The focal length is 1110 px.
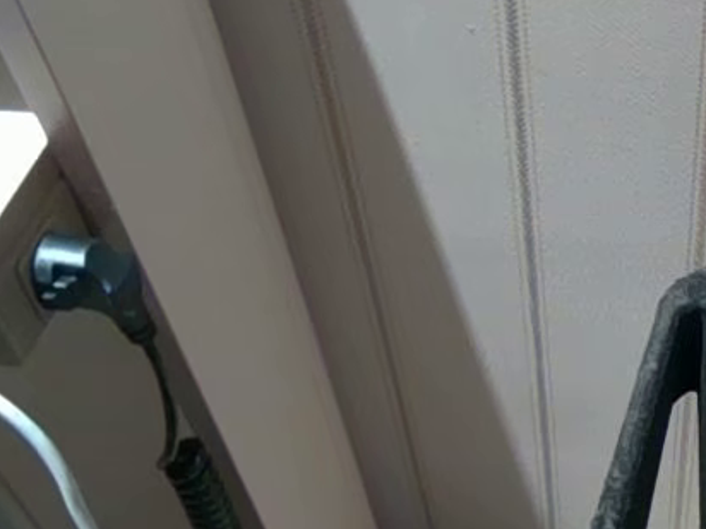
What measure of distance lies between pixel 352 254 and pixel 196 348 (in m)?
0.23

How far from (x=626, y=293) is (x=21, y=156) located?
1.446 feet

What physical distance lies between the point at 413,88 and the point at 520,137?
0.07 meters

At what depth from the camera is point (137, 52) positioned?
0.59m

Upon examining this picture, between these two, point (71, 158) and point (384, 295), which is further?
point (384, 295)

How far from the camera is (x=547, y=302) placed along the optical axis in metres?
0.84

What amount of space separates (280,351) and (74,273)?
0.29 m

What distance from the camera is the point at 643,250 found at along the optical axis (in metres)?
0.77

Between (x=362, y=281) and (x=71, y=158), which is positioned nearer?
(x=71, y=158)

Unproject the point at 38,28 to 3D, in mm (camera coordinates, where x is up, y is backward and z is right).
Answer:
(95, -500, -121)

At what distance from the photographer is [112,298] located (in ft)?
1.77

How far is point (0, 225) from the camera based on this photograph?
1.682ft

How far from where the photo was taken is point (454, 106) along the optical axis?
728 mm

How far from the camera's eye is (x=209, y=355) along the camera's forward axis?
2.209 feet

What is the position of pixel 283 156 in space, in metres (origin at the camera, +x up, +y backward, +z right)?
(0.074, -0.808, -0.043)

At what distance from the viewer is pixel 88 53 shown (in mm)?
541

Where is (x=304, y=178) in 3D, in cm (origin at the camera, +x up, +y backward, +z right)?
(6.0, -81.6, -2.9)

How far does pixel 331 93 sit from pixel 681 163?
232 mm

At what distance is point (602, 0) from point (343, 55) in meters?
0.17

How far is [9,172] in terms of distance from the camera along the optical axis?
1.736ft
